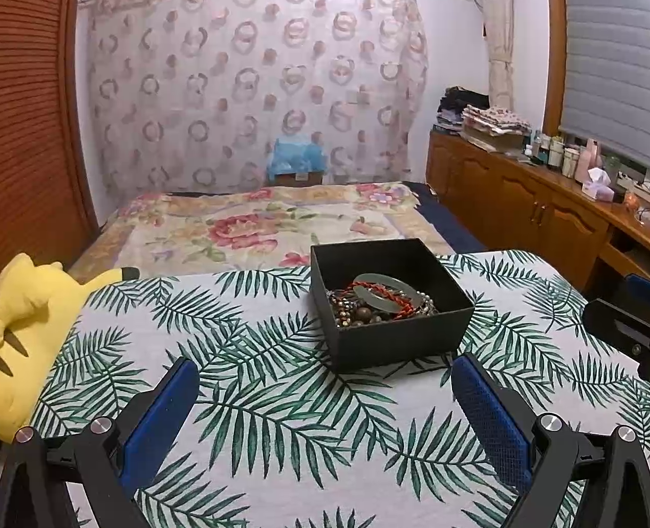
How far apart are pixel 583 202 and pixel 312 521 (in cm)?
141.7

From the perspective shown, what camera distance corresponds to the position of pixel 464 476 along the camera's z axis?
0.177 metres

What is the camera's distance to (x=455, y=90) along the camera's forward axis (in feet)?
5.865

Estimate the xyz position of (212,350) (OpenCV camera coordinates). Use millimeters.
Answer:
(-108, 82, 280)

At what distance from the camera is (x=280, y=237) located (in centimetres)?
108.1

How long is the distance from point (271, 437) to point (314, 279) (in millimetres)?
164

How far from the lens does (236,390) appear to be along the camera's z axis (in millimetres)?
244

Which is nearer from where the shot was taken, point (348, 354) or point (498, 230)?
point (348, 354)

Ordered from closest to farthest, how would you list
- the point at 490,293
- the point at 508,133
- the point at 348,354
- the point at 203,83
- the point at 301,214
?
the point at 348,354 → the point at 490,293 → the point at 301,214 → the point at 508,133 → the point at 203,83

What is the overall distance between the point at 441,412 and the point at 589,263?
4.071 ft

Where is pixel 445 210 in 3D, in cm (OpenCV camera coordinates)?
(54.1, -24.4, 133.2)

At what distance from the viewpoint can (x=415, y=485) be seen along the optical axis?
0.176 meters

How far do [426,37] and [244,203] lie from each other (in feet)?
5.695

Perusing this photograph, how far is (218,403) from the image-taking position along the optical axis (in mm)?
231

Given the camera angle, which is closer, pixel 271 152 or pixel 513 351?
pixel 513 351

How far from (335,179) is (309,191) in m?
0.774

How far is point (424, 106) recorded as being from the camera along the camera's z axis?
199.6cm

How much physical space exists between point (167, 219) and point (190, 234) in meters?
0.178

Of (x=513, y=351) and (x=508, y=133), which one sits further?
(x=508, y=133)

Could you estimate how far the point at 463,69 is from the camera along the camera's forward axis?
6.004 ft

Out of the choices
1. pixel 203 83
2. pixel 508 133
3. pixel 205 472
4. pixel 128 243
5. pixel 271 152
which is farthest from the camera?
pixel 271 152

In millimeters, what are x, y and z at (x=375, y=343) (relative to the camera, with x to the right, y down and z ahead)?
(41, 64, 248)

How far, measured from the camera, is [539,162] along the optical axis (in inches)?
55.81
